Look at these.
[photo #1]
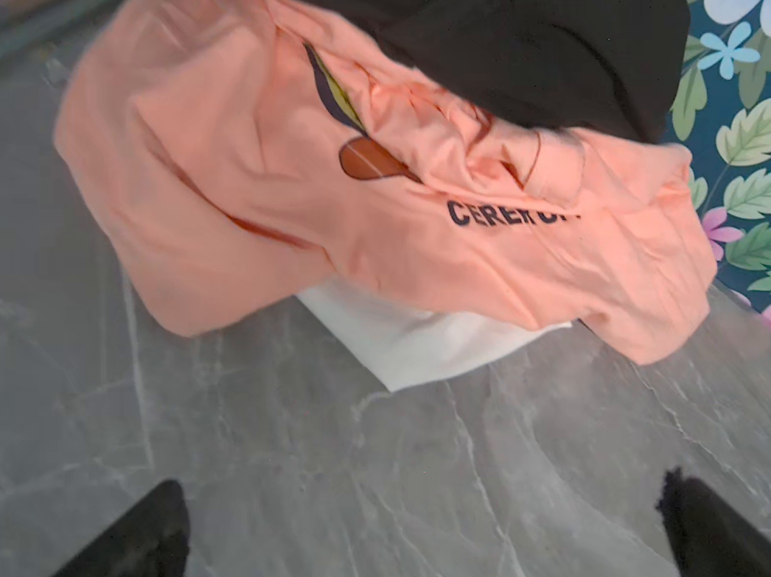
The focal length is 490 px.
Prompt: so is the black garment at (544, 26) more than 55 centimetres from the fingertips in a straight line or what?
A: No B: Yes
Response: A

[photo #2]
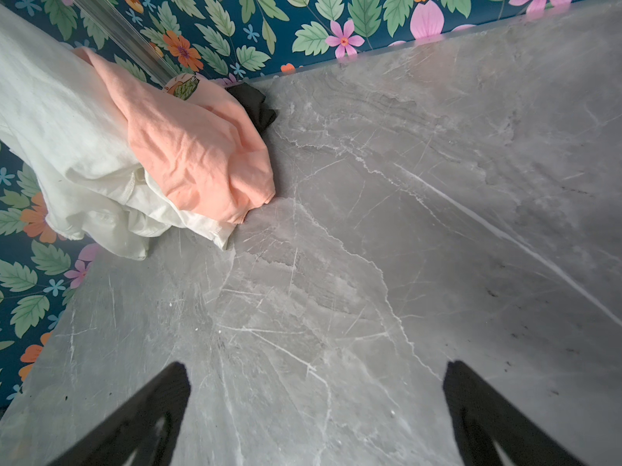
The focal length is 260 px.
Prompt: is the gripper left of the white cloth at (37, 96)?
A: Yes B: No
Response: B

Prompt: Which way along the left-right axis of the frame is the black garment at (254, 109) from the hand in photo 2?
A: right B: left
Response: B

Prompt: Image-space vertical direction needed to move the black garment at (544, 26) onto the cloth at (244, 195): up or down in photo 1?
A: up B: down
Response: B

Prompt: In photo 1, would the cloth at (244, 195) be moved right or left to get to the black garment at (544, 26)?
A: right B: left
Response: A

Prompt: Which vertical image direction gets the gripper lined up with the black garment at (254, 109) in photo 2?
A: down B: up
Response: B

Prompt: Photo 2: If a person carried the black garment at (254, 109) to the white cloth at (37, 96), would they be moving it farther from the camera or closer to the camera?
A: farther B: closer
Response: B

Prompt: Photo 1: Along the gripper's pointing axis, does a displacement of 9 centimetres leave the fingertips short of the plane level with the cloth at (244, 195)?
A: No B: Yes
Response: B

